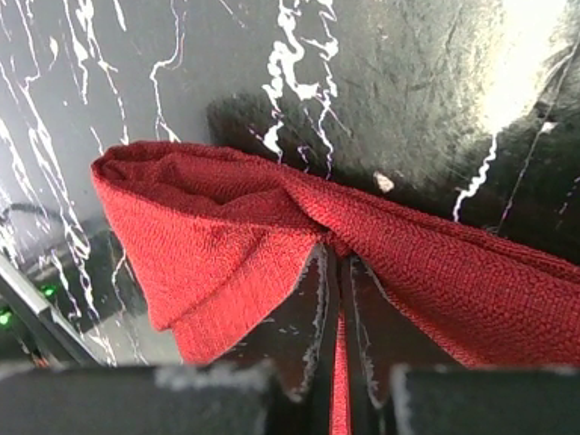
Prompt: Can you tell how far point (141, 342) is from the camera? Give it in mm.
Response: 338 mm

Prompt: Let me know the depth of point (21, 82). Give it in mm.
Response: 271 mm

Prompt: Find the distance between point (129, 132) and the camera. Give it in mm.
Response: 216 mm

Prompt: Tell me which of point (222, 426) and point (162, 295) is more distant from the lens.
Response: point (162, 295)

